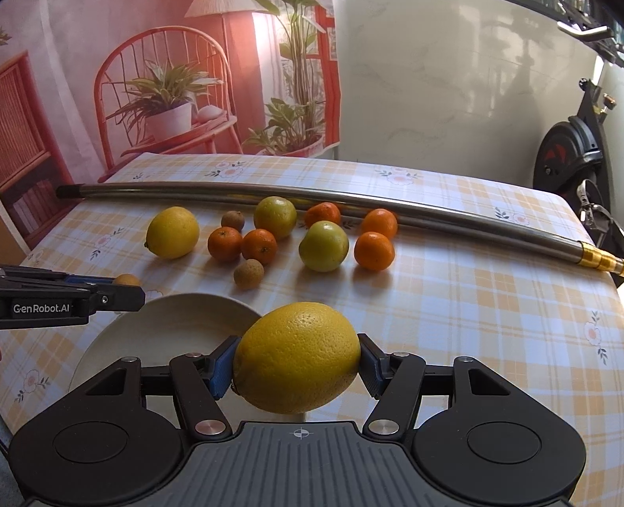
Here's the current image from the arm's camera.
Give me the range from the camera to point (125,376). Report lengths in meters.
Approx. 0.070 meters.
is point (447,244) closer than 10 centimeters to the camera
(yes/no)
No.
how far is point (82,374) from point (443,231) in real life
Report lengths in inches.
Approx. 15.3 inches.
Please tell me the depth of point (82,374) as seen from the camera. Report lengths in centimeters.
Approx. 17.7 centimeters.
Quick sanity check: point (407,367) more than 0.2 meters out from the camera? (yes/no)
No.
